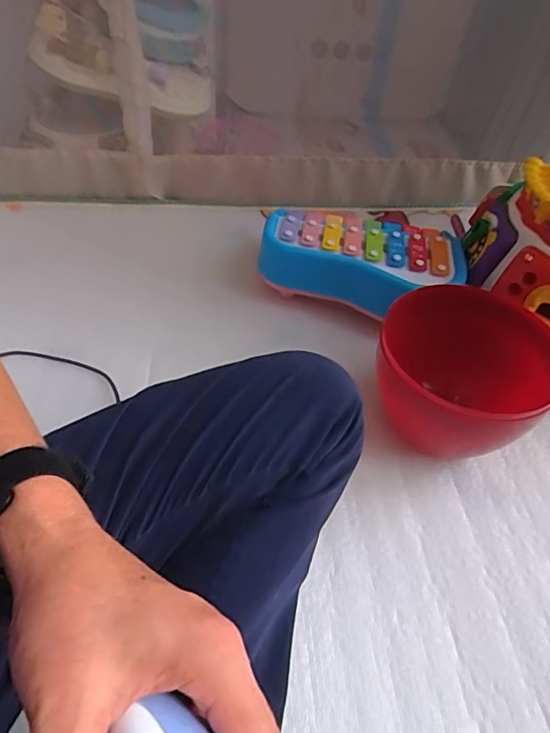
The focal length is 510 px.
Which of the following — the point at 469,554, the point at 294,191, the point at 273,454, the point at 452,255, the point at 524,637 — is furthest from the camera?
the point at 294,191

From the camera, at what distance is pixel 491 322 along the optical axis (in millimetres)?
611

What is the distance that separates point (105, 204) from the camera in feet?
2.929

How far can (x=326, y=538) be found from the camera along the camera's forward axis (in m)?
0.559

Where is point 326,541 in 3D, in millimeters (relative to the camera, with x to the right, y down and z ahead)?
(56, 190, 557)

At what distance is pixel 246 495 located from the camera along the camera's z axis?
15.33 inches

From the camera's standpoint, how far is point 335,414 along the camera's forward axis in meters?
0.422

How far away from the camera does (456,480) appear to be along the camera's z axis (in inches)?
24.50

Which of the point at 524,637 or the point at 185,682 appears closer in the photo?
the point at 185,682

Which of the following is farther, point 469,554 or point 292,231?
point 292,231

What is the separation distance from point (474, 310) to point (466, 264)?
0.189m

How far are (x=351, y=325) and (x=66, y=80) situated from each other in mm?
580

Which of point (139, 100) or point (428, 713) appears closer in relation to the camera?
point (428, 713)

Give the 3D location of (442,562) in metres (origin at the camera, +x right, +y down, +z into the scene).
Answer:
(0.181, 0.212, 0.553)

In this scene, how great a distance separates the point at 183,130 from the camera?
3.026 ft

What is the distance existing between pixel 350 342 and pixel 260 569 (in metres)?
0.480

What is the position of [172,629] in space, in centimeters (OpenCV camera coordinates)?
(-4.1, 10.6, 20.6)

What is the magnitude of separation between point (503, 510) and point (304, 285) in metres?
0.415

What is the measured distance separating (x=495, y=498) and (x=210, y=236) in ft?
1.985

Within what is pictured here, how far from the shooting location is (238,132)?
1181mm

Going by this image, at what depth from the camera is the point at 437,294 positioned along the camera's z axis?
643 millimetres

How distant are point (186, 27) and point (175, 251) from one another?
38.3cm

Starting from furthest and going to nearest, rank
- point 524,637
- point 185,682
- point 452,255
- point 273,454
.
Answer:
point 452,255, point 524,637, point 273,454, point 185,682
